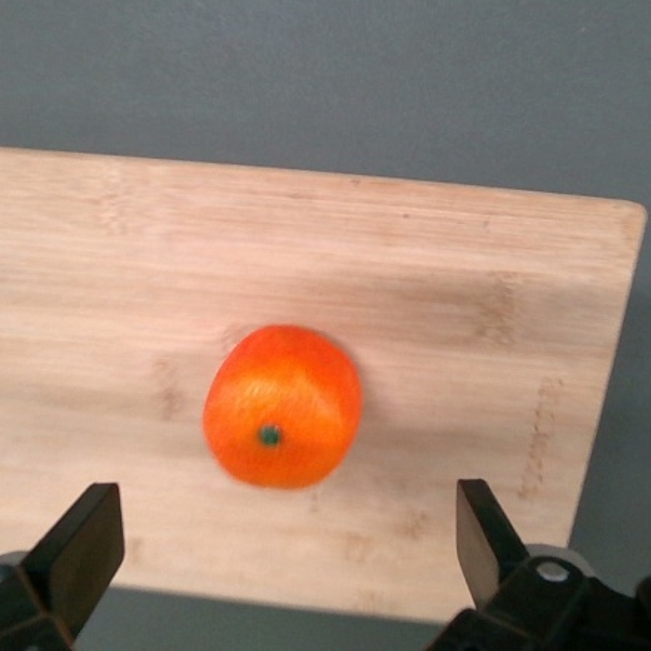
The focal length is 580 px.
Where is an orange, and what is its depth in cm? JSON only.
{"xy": [285, 398], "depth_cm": 22.5}
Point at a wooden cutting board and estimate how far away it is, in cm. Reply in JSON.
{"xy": [104, 279], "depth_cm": 27.5}
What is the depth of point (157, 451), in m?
0.301
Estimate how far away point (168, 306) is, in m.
0.276
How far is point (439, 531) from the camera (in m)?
0.304
